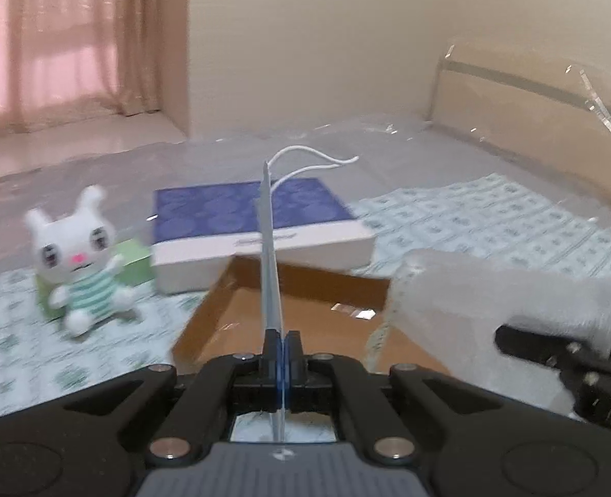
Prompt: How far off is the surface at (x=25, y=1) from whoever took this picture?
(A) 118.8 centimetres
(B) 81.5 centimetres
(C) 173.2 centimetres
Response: (A)

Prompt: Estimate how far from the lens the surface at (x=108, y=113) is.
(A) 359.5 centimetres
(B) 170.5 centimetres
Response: (B)

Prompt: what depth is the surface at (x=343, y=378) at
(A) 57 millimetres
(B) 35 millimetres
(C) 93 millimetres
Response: (C)

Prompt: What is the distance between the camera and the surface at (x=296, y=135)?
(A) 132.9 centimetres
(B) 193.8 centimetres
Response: (A)

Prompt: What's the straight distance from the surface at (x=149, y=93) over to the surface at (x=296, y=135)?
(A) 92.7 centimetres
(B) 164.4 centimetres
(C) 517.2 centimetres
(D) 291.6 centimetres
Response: (A)

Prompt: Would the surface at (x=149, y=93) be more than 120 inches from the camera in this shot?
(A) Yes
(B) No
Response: (B)

